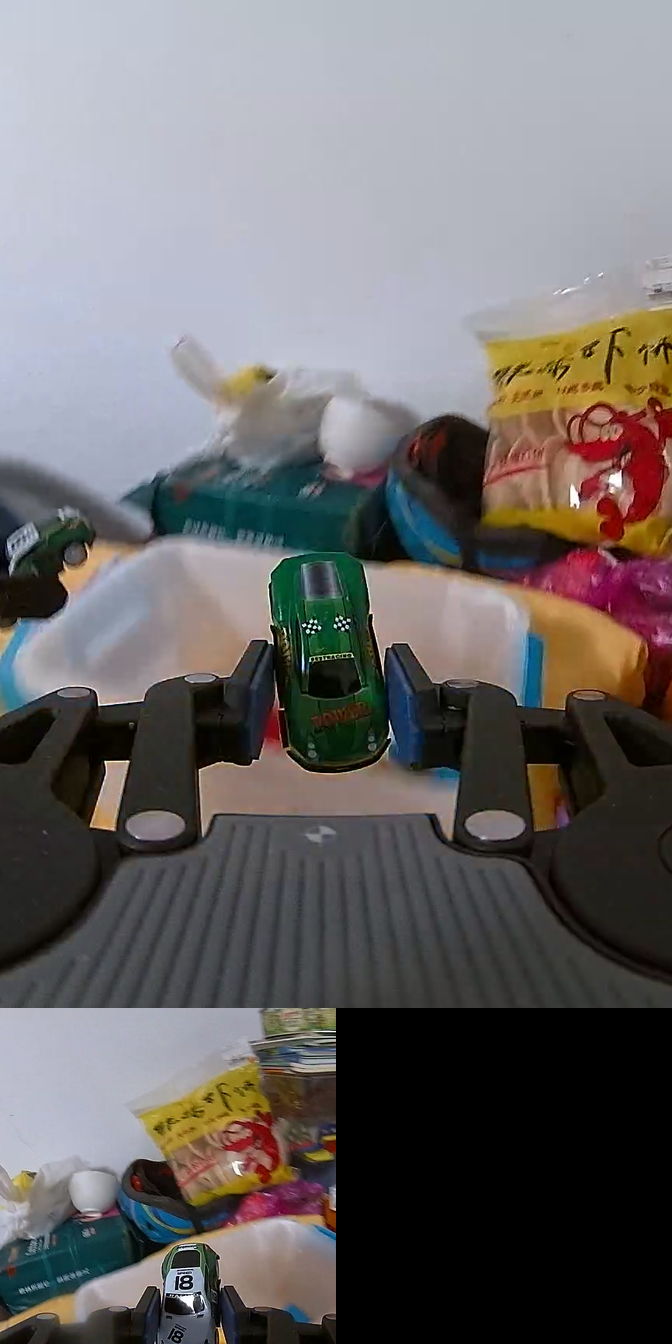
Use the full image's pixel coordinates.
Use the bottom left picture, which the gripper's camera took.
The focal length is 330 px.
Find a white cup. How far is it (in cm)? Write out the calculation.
Location: (93, 1192)
Edges: (69, 1193), (117, 1193)
Size in pixels = 117 - 69 = 48 px
Real size ≈ 9.1 cm
Depth = focal length * real size / size in pixels = 330 * 9.1 / 48 = 62.6 cm
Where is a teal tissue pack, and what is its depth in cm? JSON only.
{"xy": [58, 1258], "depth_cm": 51.5}
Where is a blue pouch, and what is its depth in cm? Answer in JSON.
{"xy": [154, 1207], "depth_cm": 54.7}
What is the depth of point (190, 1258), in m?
0.149
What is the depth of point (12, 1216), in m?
0.495
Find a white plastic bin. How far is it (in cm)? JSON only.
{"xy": [283, 1228], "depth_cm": 38.8}
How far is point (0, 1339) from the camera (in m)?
0.075
